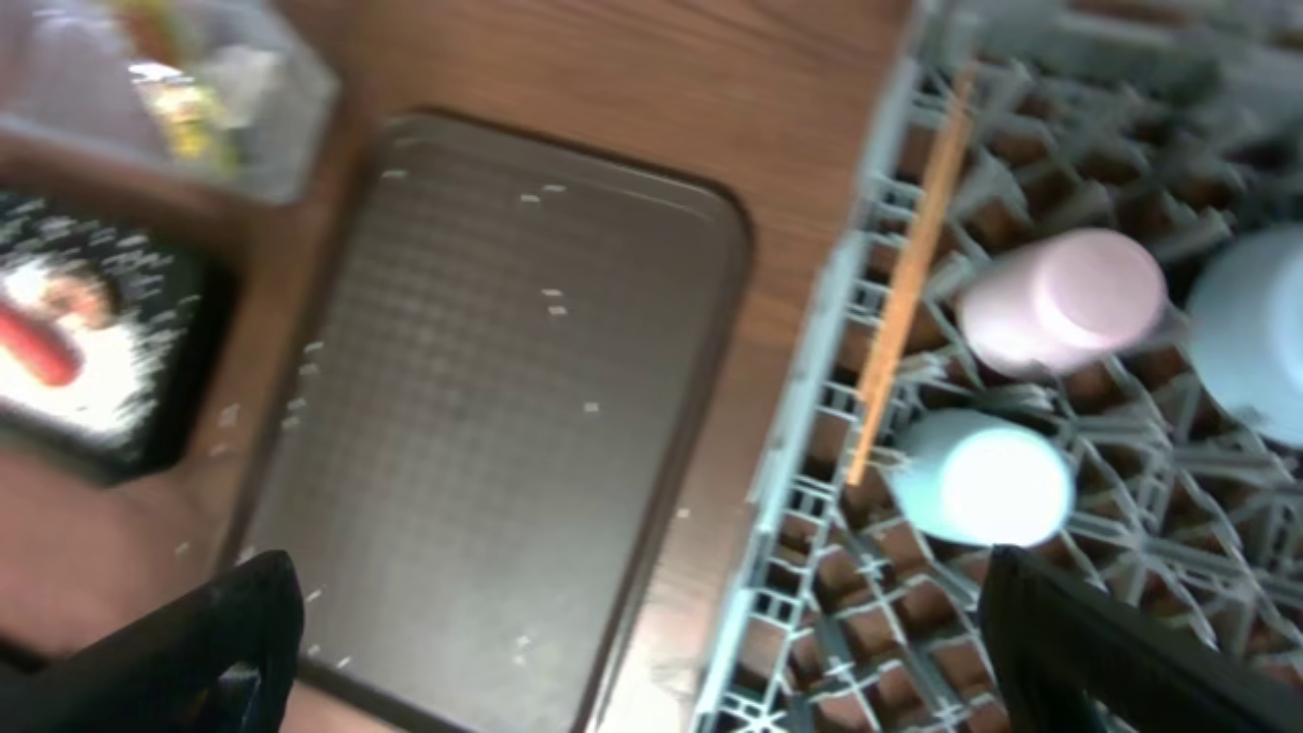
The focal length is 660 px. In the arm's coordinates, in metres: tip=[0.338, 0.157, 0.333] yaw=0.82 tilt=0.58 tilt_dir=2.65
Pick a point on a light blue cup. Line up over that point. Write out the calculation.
Light blue cup: pixel (1247, 298)
Spot straight below the gripper: (732, 483)
Offset right in the image: about 0.253 m
Offset up in the image: about 0.097 m
Image right, in the arm's axes = (cos(yaw), sin(yaw)) = (cos(0.82), sin(0.82)) = (0.682, 0.731)
Image up, in the arm's axes = (-sin(yaw), cos(yaw)) = (-0.731, 0.682)
Move = offset right * image right + offset up * image up = 0.253 * (0.682, 0.731) + 0.097 * (-0.731, 0.682) = (0.102, 0.251) m
Goal = tip + move = (0.338, 0.157) + (0.102, 0.251) = (0.440, 0.408) m
Length of the move = sqrt(0.102^2 + 0.251^2) = 0.271 m
Lined up already (within 0.02 m)? 0.271 >= 0.02, so no
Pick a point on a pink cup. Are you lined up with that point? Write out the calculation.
Pink cup: pixel (1065, 304)
Spot straight below the gripper: (732, 483)
Offset right in the image: about 0.160 m
Offset up in the image: about 0.091 m
Image right, in the arm's axes = (cos(yaw), sin(yaw)) = (cos(0.82), sin(0.82)) = (0.682, 0.731)
Image up, in the arm's axes = (-sin(yaw), cos(yaw)) = (-0.731, 0.682)
Move = offset right * image right + offset up * image up = 0.160 * (0.682, 0.731) + 0.091 * (-0.731, 0.682) = (0.043, 0.179) m
Goal = tip + move = (0.338, 0.157) + (0.043, 0.179) = (0.381, 0.336) m
Length of the move = sqrt(0.043^2 + 0.179^2) = 0.184 m
Lined up (within 0.02 m)? 0.184 >= 0.02, so no
